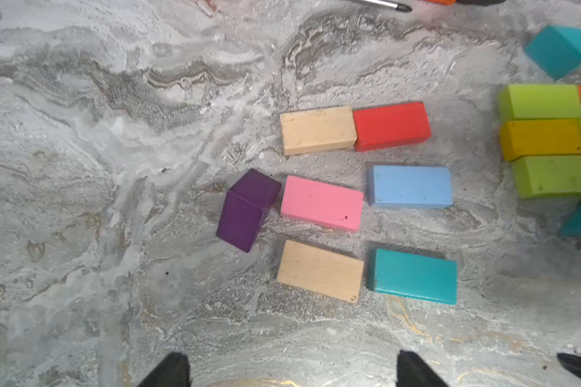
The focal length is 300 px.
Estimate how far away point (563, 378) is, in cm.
21.2
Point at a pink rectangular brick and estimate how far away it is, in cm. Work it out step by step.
Pixel: (328, 205)
Opposite edges: (283, 195), (361, 213)
Apparent size = √((361 - 283)² + (213 - 195)²) = 80 px
Actual size ≈ 6.0 cm
Distance = focal length · actual size / apparent size = 300 · 6.0 / 80 = 22.5 cm
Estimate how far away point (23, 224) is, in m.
0.229
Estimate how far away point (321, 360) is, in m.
0.213
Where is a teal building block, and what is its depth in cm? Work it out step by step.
Pixel: (403, 274)
Opposite edges: (371, 268), (457, 283)
Apparent size = √((457 - 371)² + (283 - 268)²) = 87 px
Actual size ≈ 6.2 cm
Distance = focal length · actual size / apparent size = 300 · 6.2 / 87 = 21.4 cm
